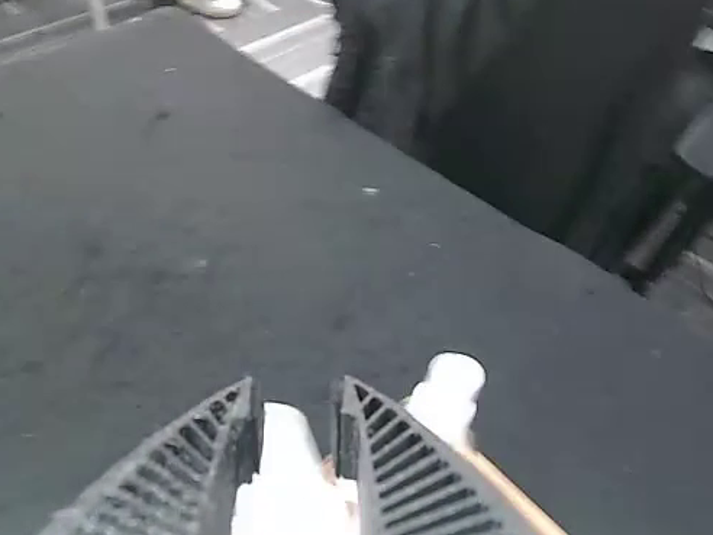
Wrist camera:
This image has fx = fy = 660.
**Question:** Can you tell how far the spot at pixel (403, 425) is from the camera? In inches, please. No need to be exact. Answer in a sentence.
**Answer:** Looking through the camera, the spot at pixel (403, 425) is about 4 in away.

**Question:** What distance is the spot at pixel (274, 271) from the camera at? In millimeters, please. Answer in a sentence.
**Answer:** The camera sees the spot at pixel (274, 271) at a depth of 449 mm.

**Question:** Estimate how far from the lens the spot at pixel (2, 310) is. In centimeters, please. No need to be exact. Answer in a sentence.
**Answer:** Looking through the camera, the spot at pixel (2, 310) is about 40 cm away.

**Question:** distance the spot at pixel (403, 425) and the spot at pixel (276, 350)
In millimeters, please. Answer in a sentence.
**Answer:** distance from the spot at pixel (403, 425) to the spot at pixel (276, 350) is roughly 305 mm

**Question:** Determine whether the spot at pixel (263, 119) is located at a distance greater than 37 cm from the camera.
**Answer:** Yes

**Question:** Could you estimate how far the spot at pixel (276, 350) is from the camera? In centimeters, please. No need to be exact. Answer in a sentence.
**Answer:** Looking through the camera, the spot at pixel (276, 350) is about 41 cm away.

